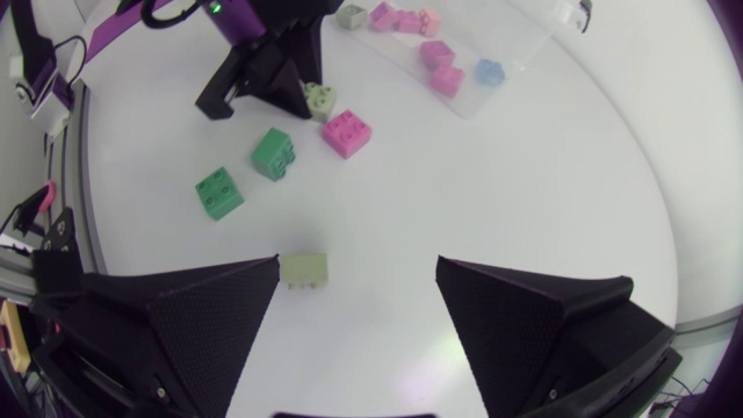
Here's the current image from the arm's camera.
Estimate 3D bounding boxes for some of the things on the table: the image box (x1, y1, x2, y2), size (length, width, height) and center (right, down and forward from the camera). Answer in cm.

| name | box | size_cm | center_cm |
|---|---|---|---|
| green toy block | [196, 167, 244, 221] | [3.3, 3.2, 2.3] | [-12.6, -1.0, 19.6] |
| green toy block | [251, 128, 295, 181] | [3.3, 2.7, 3.2] | [-8.0, -4.1, 20.8] |

